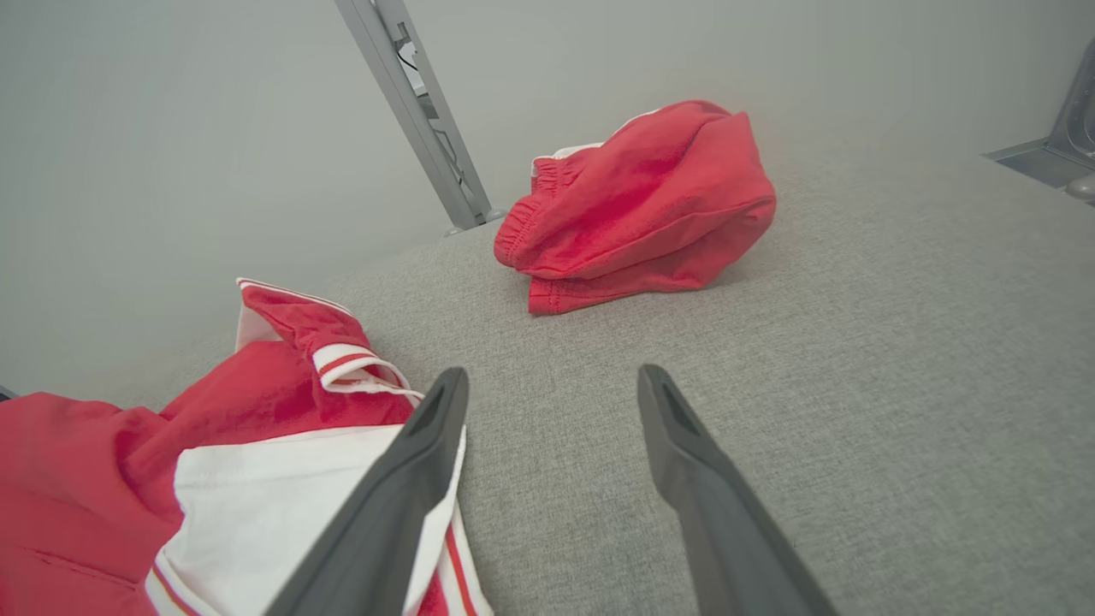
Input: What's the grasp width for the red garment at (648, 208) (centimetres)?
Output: Close to 8.4 cm.
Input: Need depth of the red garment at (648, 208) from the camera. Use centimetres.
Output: About 19.9 cm.
